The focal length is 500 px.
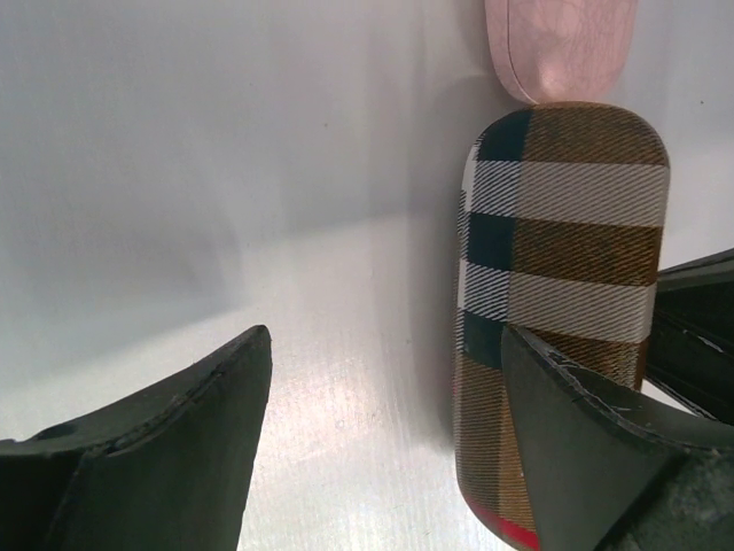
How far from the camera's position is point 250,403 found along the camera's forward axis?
0.413 ft

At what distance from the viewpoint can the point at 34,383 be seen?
0.142 metres

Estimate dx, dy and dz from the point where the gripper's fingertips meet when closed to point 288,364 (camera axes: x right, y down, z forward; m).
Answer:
(-0.033, 0.013, 0.027)

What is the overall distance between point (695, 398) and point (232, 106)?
187 mm

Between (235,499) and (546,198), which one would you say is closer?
(235,499)

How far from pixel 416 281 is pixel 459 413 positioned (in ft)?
0.171

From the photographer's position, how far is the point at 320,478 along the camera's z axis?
0.192 meters

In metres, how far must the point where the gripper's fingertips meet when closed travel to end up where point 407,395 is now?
0.064

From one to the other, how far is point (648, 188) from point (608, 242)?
0.056ft

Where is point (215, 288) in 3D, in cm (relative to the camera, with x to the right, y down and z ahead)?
(-4.8, 0.4, 15.9)

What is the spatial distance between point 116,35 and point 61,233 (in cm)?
5.5

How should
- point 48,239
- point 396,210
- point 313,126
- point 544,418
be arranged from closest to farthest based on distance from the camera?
point 544,418 < point 48,239 < point 313,126 < point 396,210

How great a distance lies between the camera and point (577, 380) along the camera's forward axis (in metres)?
0.095

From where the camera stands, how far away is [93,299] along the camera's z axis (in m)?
0.144

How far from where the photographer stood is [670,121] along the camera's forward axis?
24.5cm

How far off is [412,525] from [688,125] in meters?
0.246

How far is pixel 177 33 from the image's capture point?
13.9 centimetres

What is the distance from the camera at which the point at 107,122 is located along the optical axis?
13.7 centimetres

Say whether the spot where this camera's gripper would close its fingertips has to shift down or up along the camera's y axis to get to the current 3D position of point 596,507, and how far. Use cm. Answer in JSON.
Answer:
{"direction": "down", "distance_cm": 1.9}

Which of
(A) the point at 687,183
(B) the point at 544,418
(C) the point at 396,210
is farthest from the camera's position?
(A) the point at 687,183

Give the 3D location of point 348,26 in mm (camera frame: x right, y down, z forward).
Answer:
(-6, -80, 160)

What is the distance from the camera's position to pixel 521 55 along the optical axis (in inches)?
6.41

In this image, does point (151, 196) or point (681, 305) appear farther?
point (681, 305)

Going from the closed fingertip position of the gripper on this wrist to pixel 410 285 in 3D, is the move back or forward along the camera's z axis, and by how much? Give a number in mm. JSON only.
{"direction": "forward", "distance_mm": 43}

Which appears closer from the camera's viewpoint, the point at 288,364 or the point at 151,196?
the point at 151,196

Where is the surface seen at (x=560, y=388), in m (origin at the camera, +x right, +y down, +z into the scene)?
(0.038, 0.022, 0.095)

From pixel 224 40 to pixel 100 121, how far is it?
1.62 inches
